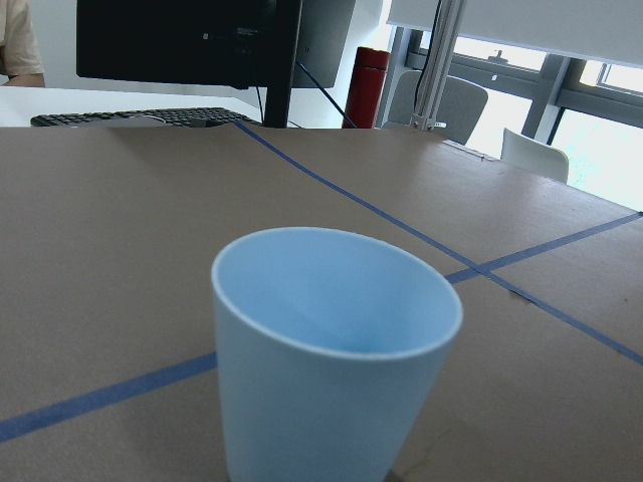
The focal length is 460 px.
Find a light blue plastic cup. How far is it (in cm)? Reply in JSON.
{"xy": [338, 325], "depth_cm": 18.7}
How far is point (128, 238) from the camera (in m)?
0.314
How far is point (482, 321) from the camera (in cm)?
30.1
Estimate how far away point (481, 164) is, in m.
0.717
